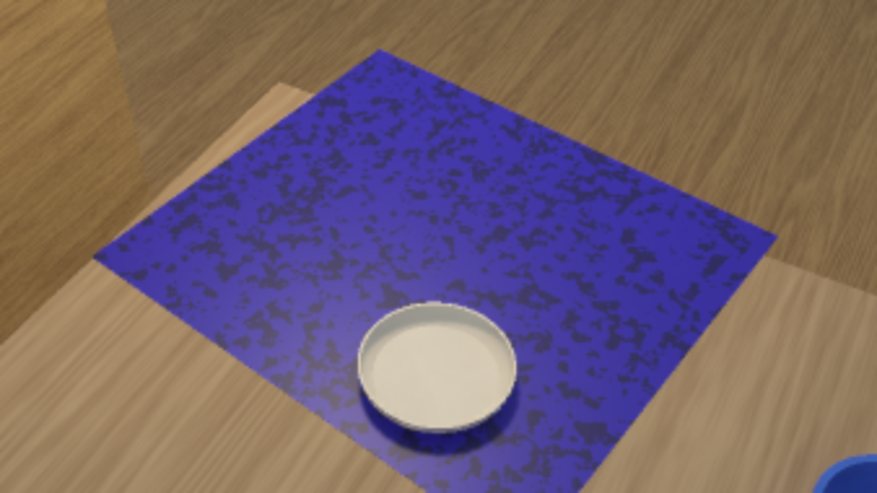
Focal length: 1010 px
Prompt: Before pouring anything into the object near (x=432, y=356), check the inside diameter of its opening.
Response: 10.7 cm

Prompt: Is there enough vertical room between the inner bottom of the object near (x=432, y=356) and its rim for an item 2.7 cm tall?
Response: no

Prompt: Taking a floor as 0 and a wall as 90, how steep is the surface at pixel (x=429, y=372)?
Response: 0 deg

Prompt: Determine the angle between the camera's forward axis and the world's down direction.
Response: 44 deg

